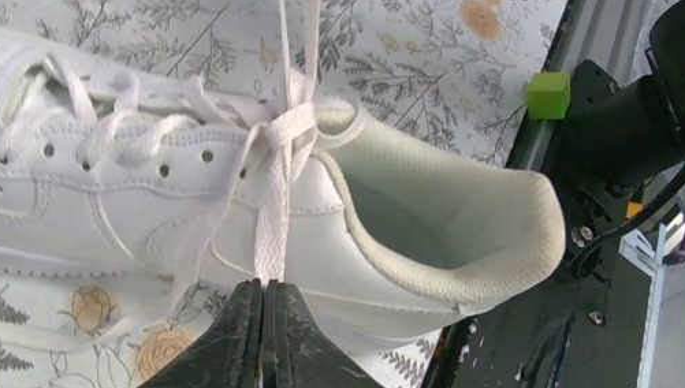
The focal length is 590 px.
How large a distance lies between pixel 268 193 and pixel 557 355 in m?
0.245

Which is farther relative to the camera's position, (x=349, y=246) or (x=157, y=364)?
(x=157, y=364)

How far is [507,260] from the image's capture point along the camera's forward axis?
22.4cm

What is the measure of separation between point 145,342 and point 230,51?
6.98 inches

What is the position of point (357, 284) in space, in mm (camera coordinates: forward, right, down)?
(209, 5, 32)

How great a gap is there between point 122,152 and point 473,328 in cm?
22.3

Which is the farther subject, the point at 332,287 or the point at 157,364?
the point at 157,364

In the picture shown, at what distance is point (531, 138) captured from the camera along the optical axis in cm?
44.8

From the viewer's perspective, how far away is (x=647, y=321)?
1.347 ft

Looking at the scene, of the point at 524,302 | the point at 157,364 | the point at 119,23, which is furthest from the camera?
the point at 524,302

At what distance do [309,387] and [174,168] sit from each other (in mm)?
135

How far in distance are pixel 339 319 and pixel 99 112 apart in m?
0.122

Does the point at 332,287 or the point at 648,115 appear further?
the point at 648,115

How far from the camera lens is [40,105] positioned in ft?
0.662

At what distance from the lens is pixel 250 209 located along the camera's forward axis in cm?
20.0

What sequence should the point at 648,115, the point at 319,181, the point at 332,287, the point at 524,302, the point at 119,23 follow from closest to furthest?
the point at 319,181
the point at 332,287
the point at 119,23
the point at 524,302
the point at 648,115

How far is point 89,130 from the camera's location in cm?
20.0

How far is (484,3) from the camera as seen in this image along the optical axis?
498mm

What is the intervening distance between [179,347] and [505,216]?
0.147 metres

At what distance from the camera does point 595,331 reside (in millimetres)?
379

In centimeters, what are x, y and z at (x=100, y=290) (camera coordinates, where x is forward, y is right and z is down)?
(24.3, -10.5, 4.2)

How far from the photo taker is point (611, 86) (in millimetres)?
509

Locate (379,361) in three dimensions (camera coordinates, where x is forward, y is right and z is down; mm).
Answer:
(298, 18, 85)
